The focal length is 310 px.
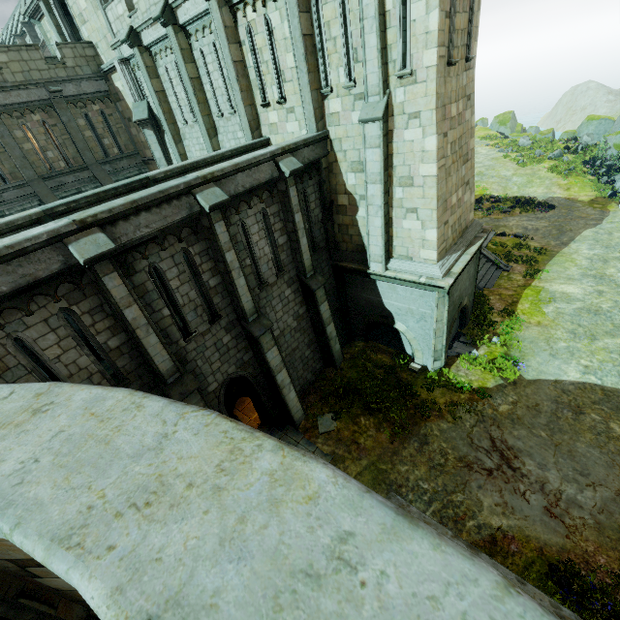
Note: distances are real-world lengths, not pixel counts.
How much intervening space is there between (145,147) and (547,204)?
105 feet

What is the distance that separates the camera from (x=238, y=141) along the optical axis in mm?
14906

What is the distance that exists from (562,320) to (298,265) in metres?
13.3

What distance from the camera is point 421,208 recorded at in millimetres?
10852

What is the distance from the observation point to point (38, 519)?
1.40 metres

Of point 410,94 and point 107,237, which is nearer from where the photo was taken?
point 107,237

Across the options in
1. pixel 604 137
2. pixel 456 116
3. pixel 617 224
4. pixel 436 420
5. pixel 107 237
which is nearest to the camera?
pixel 107 237

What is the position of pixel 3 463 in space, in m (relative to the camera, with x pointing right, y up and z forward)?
(-1.68, -0.84, 1.70)

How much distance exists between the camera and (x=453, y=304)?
43.4 feet

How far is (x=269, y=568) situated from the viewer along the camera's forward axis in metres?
1.09

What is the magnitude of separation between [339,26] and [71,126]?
1691 cm

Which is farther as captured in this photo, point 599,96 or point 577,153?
point 599,96

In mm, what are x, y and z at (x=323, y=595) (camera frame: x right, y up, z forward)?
(43, -928, 1009)

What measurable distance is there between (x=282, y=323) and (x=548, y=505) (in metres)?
10.6

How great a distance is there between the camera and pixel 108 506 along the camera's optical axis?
4.56 ft

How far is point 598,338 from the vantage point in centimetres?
1388

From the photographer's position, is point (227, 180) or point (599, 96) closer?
point (227, 180)

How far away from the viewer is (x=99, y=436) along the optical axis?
68.1 inches

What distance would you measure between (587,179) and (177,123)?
35.3 metres

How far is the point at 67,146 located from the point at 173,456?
23.8m

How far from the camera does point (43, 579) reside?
9.30 ft

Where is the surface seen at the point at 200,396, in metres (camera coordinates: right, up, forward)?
(-3.40, -2.68, 9.58)

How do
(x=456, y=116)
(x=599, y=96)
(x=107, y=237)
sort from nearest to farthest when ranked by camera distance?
(x=107, y=237) < (x=456, y=116) < (x=599, y=96)
